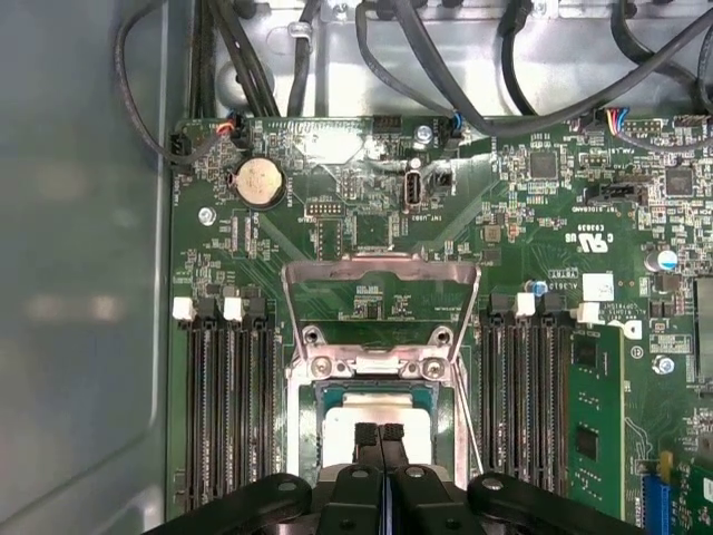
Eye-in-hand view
When you look at this picture and think about how far things are from the camera, which would you say is nearer, the spot at pixel [64, 137] or the spot at pixel [662, 370]?
Answer: I'd say the spot at pixel [64, 137].
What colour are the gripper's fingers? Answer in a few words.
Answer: Black.
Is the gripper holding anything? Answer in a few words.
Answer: No, it looks empty.
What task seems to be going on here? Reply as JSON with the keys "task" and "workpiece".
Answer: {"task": "working on the open processor socket", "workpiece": "computer motherboard"}
Looking at this photo, what's the depth of the coin battery at [257, 180] in mm?
Answer: It's 187 millimetres away.
What distance separates the spot at [379, 268] from the camera in mm?
Answer: 187 millimetres or so.
